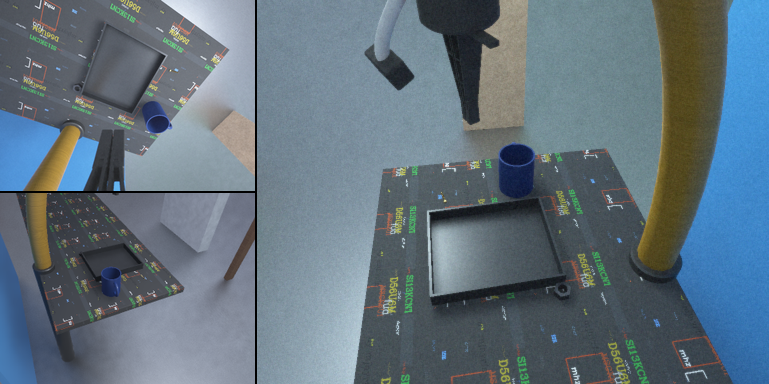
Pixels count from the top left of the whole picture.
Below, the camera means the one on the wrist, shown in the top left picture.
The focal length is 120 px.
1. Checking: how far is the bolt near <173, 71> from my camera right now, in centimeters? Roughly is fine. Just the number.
38
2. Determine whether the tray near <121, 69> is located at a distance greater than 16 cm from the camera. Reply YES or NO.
YES
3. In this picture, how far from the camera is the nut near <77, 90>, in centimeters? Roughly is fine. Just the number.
39
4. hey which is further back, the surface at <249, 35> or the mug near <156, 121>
surface at <249, 35>
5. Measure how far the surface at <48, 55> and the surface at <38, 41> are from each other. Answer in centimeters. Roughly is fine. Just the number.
4
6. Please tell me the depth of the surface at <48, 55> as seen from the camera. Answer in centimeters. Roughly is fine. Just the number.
35
